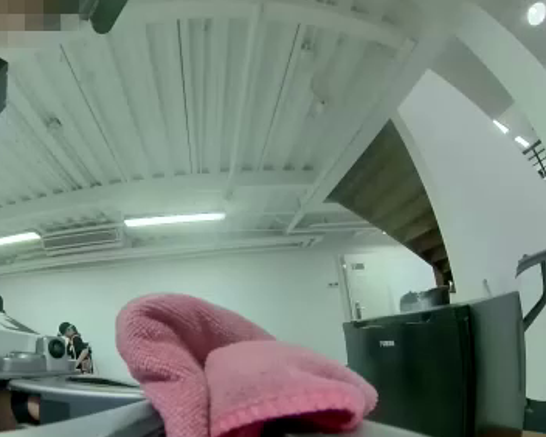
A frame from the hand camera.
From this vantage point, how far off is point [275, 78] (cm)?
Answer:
That's 179.8 cm.
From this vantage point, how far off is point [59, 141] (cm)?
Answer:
That's 157.7 cm.
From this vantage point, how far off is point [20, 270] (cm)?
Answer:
That's 248.4 cm.
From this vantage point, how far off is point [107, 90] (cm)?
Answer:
That's 143.0 cm.
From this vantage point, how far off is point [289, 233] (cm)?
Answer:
That's 379.3 cm.
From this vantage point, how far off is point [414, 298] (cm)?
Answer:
That's 259.9 cm.
